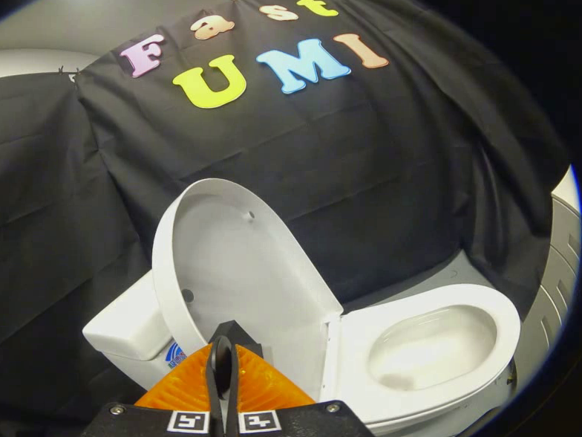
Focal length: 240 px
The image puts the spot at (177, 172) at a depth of 0.985m.
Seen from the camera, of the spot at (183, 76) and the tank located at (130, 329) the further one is the spot at (183, 76).
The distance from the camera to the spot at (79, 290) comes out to 0.601m.
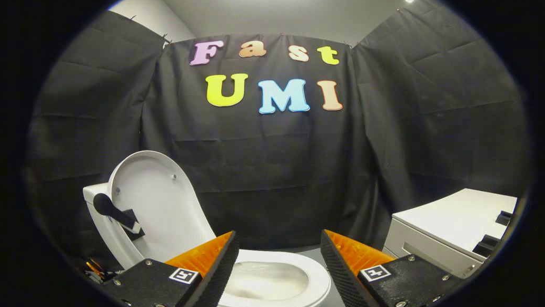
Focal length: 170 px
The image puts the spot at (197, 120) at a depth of 1.129m.
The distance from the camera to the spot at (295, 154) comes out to 1.200m.
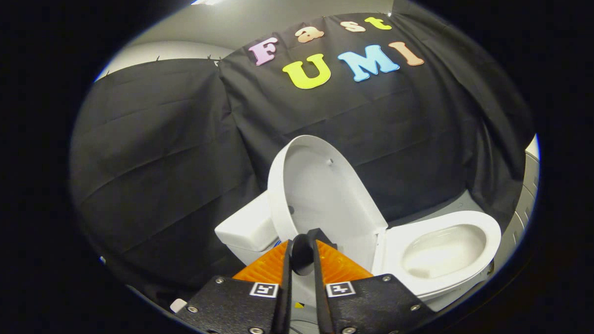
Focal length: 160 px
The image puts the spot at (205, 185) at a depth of 0.841m.
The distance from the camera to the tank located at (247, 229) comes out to 0.201m.
